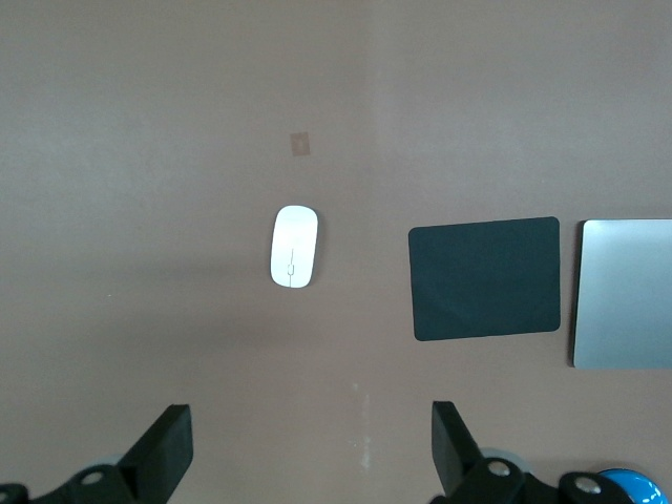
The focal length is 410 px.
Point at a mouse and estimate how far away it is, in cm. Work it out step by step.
Location: (295, 230)
Edge pixels: (288, 287), (298, 205)
Apparent size = √((298 - 288)² + (287 - 205)²) = 83 px
Actual size ≈ 11.4 cm
Depth = focal length · actual size / apparent size = 410 · 11.4 / 83 = 56.3 cm
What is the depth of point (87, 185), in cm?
56.0
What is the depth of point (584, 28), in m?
0.521
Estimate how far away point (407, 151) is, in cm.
54.6
